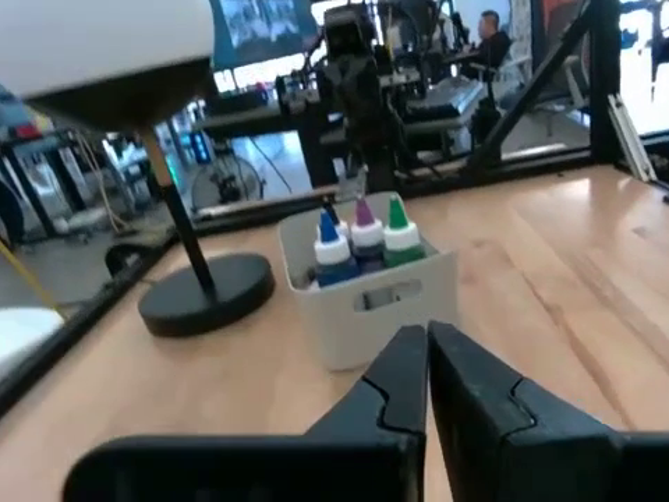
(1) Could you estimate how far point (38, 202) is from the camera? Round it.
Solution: That's 154 inches.
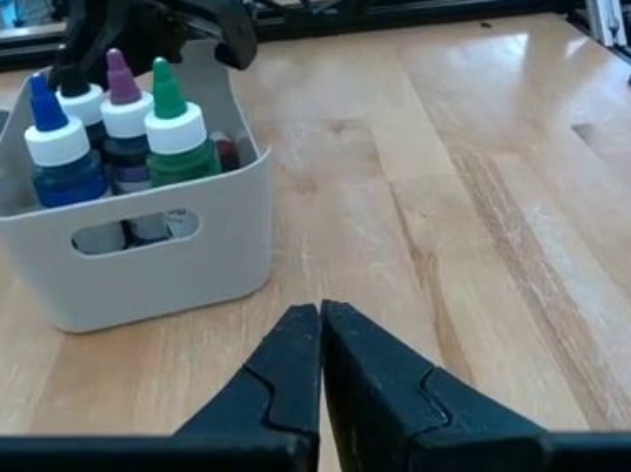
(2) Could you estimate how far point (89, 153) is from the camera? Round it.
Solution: That's 10 inches.
